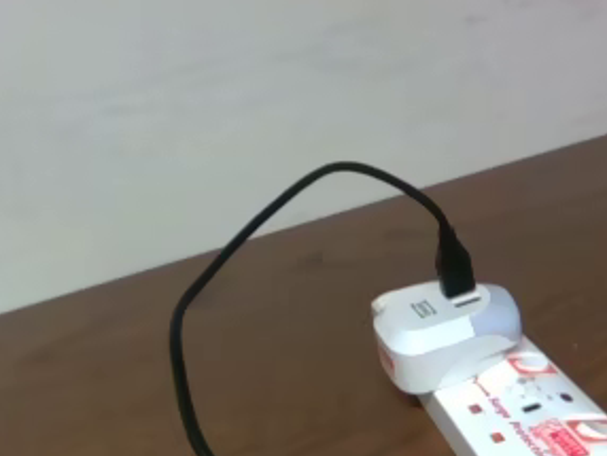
Input: Planning a pinch grasp on the white adapter seen at 446,334: how wide is it? I need it in cm. Tell me briefly.
Output: Around 5 centimeters across.
